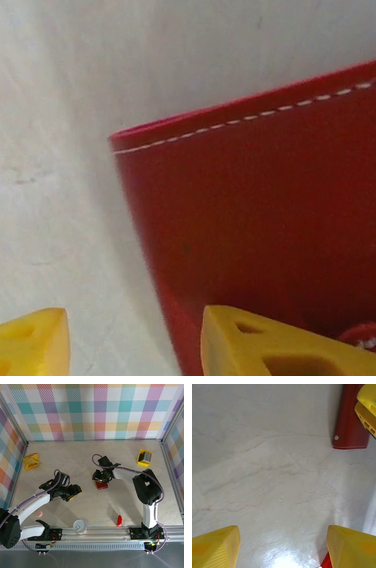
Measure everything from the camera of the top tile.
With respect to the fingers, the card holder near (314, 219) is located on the right.
